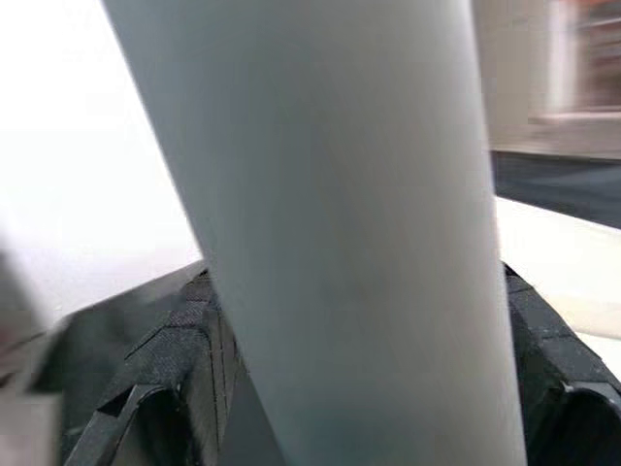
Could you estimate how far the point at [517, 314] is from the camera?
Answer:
about 2.8 in
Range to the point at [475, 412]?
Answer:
about 2.2 in
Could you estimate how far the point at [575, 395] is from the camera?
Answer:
about 2.3 in
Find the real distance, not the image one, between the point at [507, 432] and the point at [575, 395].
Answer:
about 0.5 in
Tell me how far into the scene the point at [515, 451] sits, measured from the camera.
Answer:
about 2.4 in
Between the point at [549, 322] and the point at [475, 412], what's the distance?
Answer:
about 0.9 in
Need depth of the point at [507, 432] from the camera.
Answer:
about 2.4 in
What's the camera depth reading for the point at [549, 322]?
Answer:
about 2.7 in
